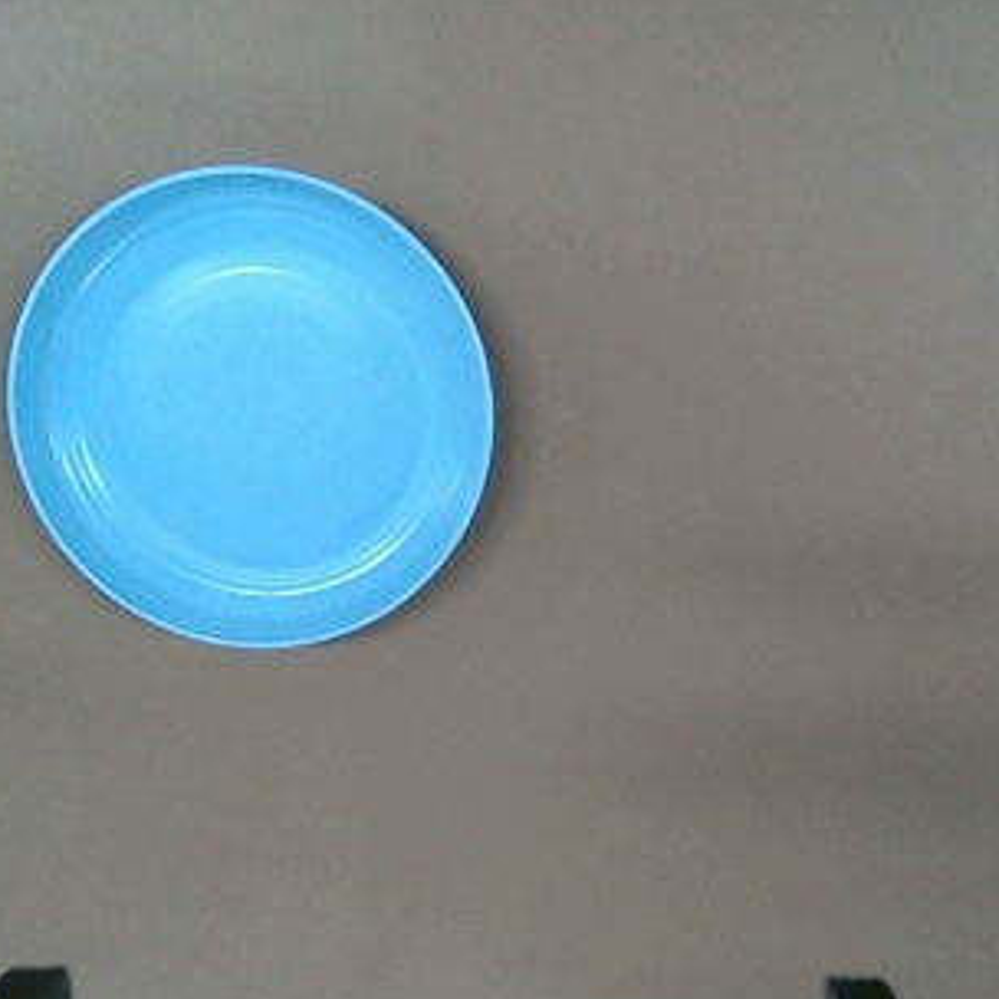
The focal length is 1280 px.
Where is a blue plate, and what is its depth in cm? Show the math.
Location: (248, 366)
Edge pixels: (11, 407), (491, 407)
Size in the image = 491 - 11 = 480 px
True size ≈ 19.8 cm
Distance from the camera = focal length * true size / size in the image = 1280 * 19.8 / 480 = 52.8 cm
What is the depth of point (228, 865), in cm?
59.4
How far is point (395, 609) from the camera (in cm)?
56.5
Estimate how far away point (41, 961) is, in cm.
60.5
